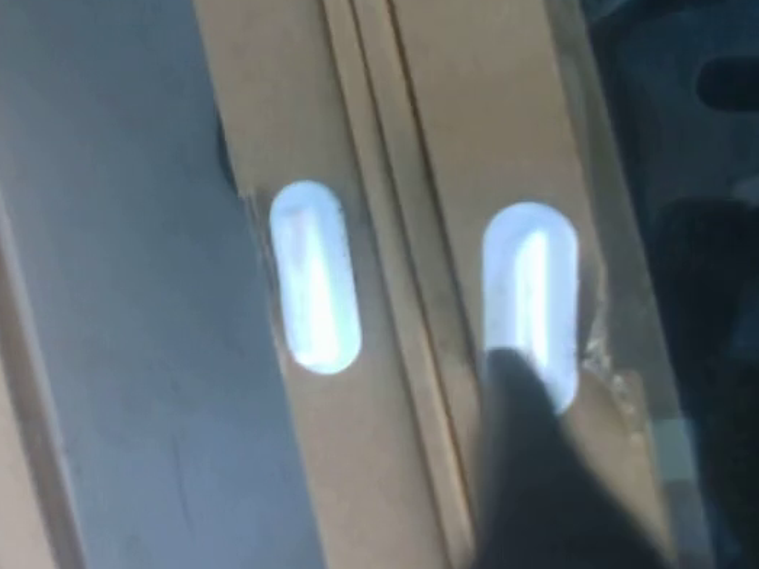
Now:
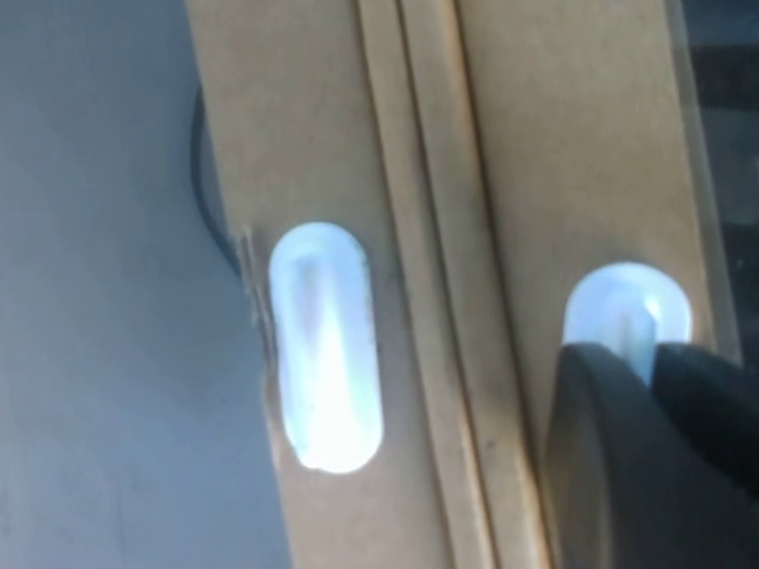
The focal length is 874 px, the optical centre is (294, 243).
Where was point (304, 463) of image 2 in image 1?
[302, 366]
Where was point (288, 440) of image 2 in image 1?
[289, 349]
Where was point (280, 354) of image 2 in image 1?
[280, 284]
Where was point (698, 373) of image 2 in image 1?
on the gripper
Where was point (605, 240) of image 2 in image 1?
[513, 179]
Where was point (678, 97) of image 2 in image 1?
[559, 69]
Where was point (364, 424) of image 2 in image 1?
[346, 333]
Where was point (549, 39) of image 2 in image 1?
[464, 32]
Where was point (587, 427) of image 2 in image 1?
on the gripper
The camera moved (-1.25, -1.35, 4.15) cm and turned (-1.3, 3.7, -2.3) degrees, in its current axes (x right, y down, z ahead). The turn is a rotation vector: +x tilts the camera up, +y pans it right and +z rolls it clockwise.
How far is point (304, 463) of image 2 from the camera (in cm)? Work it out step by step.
Same point in image 1: (302, 366)
Lens distortion: small
Corrected for the turn = (302, 366) rotated by (1.3, -3.7, 2.3) degrees = (241, 345)
Parallax in y = 345 - 463 = -118 px
Pixels from centre = 345 - 243 = 102 px
Depth = (focal length * move down - pixels from centre * move ahead) / parallax = (874 * (-1.35) - 102 * 4.15) / (-118) = (-1179.9 - 423.3) / (-118) = -1603.2 / (-118) = 13.6 cm
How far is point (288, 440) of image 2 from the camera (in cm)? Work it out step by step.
Same point in image 1: (289, 349)
Lens distortion: small
Corrected for the turn = (289, 349) rotated by (1.3, -3.7, 2.3) degrees = (229, 328)
Parallax in y = 328 - 440 = -112 px
Pixels from centre = 328 - 243 = 85 px
Depth = (focal length * move down - pixels from centre * move ahead) / parallax = (874 * (-1.35) - 85 * 4.15) / (-112) = (-1179.9 - 352.75) / (-112) = -1532.65 / (-112) = 13.7 cm
